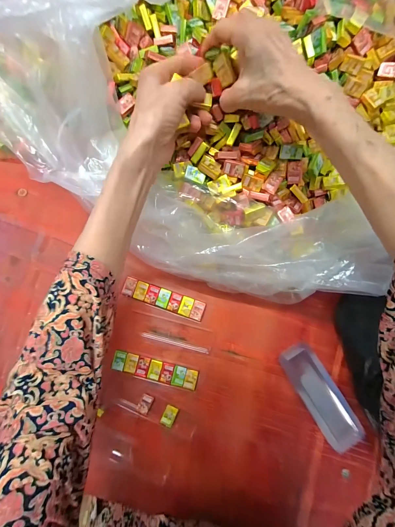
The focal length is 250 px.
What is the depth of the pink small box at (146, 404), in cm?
34.2
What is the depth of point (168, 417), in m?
0.34
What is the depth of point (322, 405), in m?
0.32
